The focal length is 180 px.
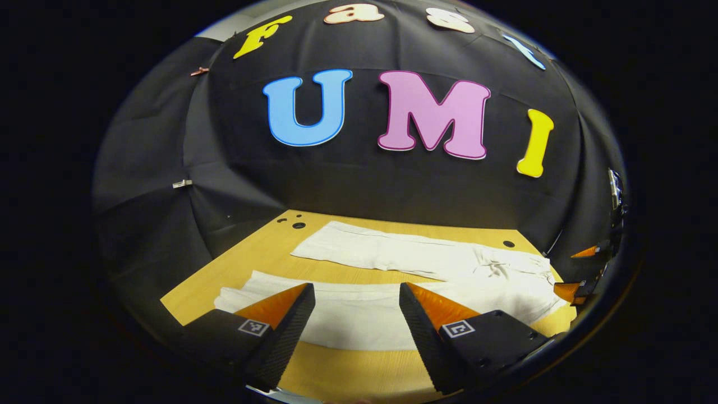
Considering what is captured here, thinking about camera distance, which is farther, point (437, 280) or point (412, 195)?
point (412, 195)

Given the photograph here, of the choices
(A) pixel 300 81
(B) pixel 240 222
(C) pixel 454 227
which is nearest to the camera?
(A) pixel 300 81

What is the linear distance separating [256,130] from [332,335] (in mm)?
789

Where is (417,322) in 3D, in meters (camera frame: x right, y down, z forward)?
(0.039, 0.088, 0.092)

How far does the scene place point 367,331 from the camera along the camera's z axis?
25.4 cm

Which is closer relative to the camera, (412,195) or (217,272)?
(217,272)

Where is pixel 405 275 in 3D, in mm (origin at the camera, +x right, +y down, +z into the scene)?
(118, 201, 418)

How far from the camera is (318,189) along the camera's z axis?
0.70 meters

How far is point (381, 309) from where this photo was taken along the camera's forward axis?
12.17 inches

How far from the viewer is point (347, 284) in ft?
1.27

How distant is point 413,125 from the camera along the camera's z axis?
47.3 centimetres

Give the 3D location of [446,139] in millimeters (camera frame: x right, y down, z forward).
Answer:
(265, -232, 470)

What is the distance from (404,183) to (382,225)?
0.693 feet

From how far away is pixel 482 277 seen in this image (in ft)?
1.18

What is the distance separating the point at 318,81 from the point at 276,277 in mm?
677

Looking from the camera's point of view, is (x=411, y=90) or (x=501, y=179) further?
(x=501, y=179)

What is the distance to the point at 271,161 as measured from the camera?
0.66 m

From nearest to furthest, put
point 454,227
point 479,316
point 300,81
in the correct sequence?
point 479,316, point 300,81, point 454,227

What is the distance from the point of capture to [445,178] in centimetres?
55.0

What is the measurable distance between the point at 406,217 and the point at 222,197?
2.872 feet

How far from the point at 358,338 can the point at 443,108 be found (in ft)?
2.20

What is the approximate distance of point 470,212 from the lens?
59.8 cm

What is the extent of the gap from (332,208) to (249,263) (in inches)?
16.76
